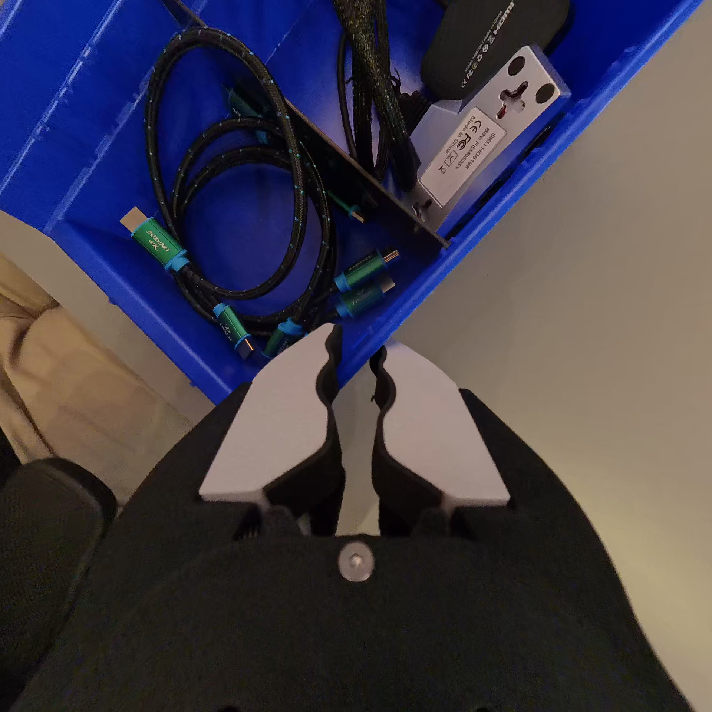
Prompt: Looking at this photo, would you say the spot at (130, 38) is nearer to the camera than the spot at (614, 422)? Reply YES or NO.
Response: YES.

Prompt: please estimate depth for the spot at (435, 10)
(Unit: cm) A rough figure will do. Just the number.
Response: 18

Prompt: How far away from the viewer does the spot at (378, 509) sit? (Unit: cm) A rough figure will do. Just the number.
Response: 22

Prompt: What's the camera-distance offset of the spot at (464, 104) beyond the spot at (502, 508)? (Unit: cm) A rough figure will do. Just the number.
Response: 8

